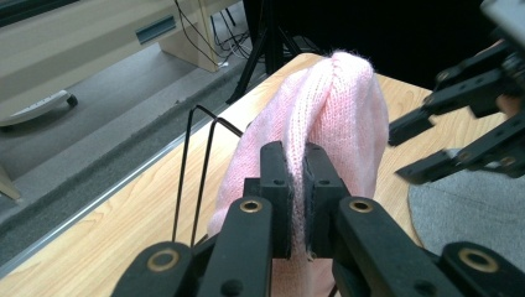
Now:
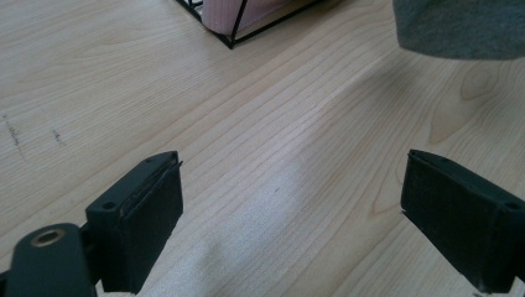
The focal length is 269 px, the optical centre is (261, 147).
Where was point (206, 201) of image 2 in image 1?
out of view
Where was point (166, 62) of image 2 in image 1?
out of view
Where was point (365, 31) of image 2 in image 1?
out of view
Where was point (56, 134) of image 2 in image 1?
out of view
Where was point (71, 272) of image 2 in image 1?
on the gripper
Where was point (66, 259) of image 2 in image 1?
on the gripper
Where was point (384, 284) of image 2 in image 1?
out of view
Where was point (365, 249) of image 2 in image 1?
out of view
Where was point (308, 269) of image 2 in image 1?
out of view
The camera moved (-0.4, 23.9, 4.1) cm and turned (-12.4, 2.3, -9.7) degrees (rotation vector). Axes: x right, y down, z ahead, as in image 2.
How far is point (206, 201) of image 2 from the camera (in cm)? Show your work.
In image 1: out of view, so can't triangulate
Depth ≈ 15.4 cm
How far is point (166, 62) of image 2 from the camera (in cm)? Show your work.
In image 1: out of view, so can't triangulate
Depth ≈ 20.8 cm
